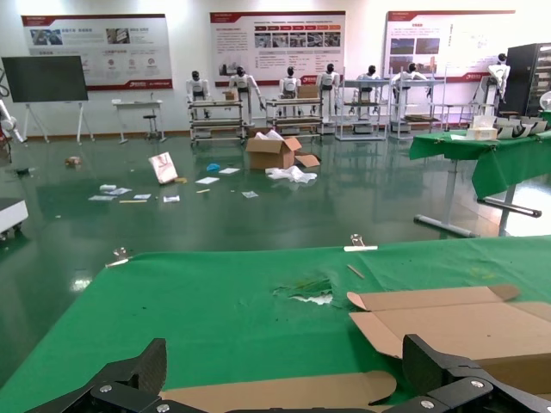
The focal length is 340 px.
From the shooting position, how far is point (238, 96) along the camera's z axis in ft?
22.85

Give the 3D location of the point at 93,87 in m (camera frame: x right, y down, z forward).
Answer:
(-3.778, -2.472, 7.033)

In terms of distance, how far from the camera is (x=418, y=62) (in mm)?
7250

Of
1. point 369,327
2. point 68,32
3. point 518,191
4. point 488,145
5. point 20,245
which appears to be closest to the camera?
point 369,327

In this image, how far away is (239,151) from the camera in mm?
5800

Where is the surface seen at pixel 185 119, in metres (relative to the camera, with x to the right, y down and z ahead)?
(-1.935, -1.893, 7.440)

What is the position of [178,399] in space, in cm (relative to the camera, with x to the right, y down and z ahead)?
(-11.2, 23.1, 39.7)

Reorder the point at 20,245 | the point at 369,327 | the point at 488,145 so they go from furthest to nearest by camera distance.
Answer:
the point at 20,245, the point at 488,145, the point at 369,327

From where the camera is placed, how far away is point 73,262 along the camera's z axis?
234.2 cm

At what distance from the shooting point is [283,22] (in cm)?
693.8

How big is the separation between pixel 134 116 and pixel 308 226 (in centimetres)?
601.5

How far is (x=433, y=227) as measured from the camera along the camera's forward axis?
268.5cm

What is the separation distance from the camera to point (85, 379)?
0.43m

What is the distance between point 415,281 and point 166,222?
8.652 ft

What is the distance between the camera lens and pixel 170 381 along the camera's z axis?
1.407 feet

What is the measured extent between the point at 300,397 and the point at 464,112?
867.5 cm

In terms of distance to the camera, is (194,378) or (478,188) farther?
(478,188)

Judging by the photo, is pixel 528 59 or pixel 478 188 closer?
pixel 478 188

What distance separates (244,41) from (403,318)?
746.6 cm

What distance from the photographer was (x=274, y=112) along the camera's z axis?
7.36 m

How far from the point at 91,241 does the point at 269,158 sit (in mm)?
2497

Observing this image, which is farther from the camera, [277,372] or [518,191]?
[518,191]

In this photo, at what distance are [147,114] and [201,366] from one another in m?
7.72
